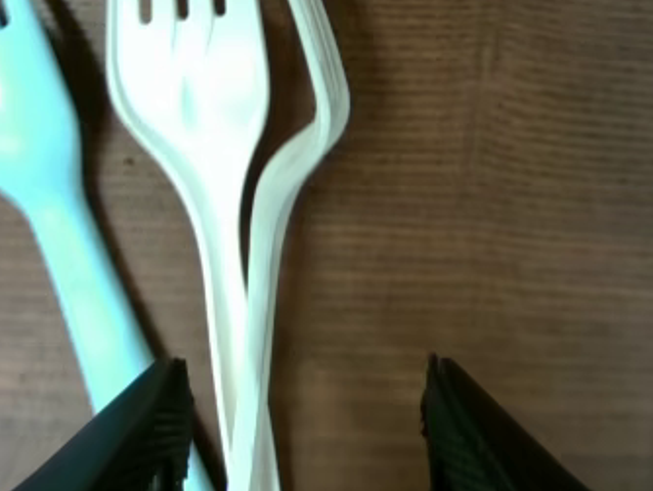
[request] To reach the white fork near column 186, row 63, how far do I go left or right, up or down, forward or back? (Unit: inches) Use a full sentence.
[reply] The gripper-frame move from the fingertips to the white fork near column 186, row 63 is 0.8 inches to the left, 1.5 inches up and 1.4 inches forward.
